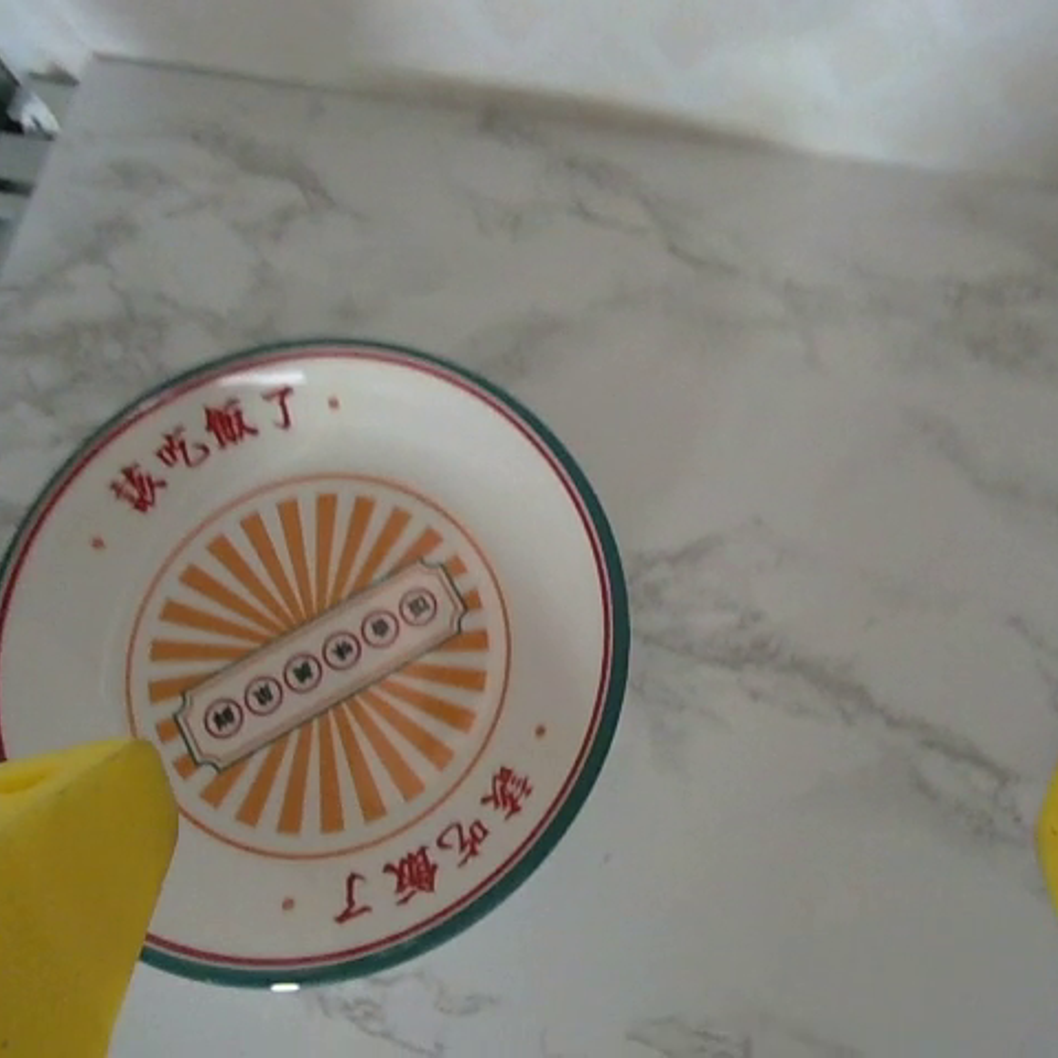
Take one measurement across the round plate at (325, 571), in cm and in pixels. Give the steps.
Real size ~ 19.7 cm
Edges: (119, 413), (506, 891)
Apparent size = sqrt((506 - 119)**2 + (891 - 413)**2) = 615 px
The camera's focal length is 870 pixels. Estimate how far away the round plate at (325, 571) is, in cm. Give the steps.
Depth = focal length * real size / apparent size = 870 * 19.7 / 615 = 27.9 cm
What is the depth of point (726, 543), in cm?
30.6
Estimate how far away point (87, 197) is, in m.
0.34
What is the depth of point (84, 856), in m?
0.08
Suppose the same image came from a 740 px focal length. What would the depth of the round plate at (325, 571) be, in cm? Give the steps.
Depth = focal length * real size / apparent size = 740 * 19.7 / 615 = 23.7 cm
